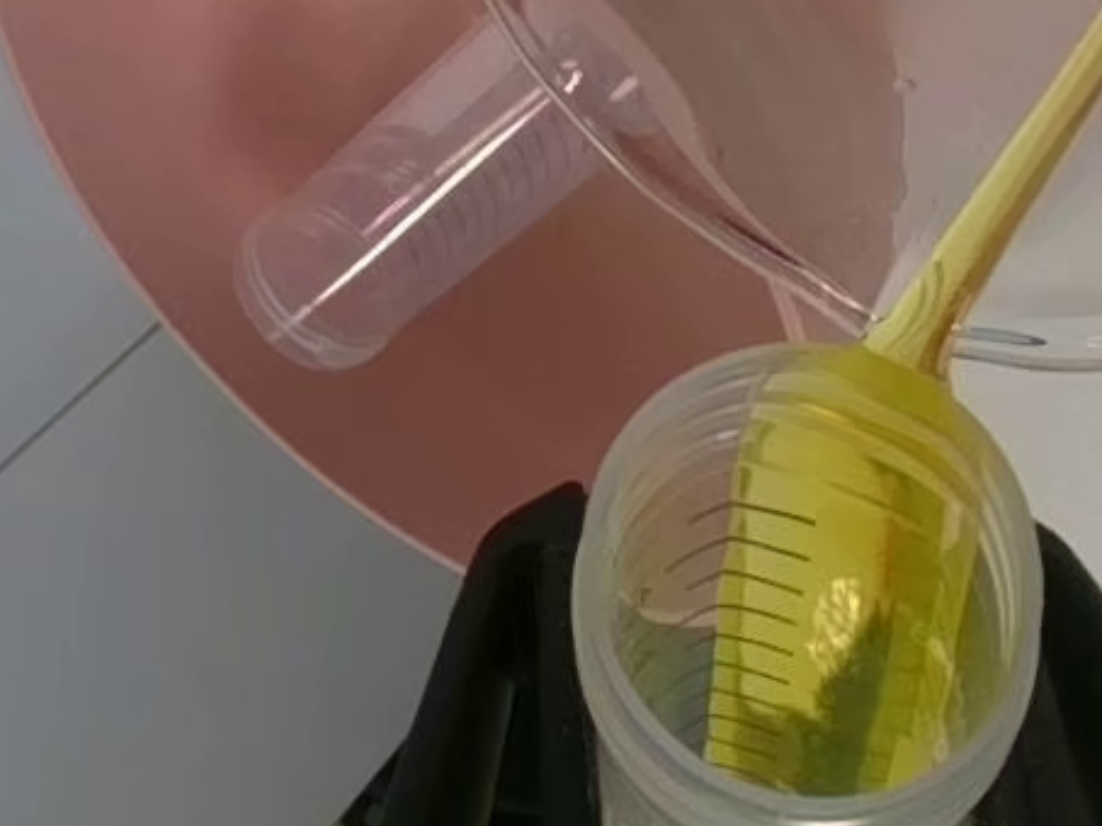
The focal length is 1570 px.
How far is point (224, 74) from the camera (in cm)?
26.9
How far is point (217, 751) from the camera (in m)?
0.616
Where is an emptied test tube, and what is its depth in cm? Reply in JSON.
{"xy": [472, 154], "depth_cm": 25.0}
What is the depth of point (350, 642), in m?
0.675
